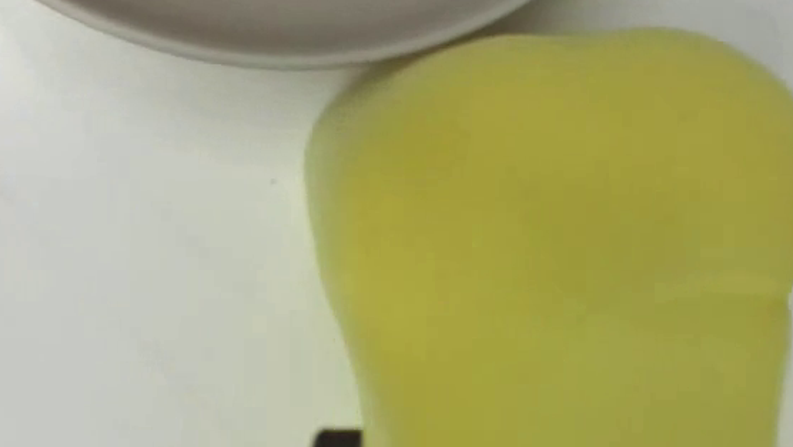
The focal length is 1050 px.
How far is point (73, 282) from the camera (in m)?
0.29
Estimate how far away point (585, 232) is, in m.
0.24
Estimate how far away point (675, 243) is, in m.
0.25
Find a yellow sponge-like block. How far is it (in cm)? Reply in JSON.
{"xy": [559, 176], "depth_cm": 23.8}
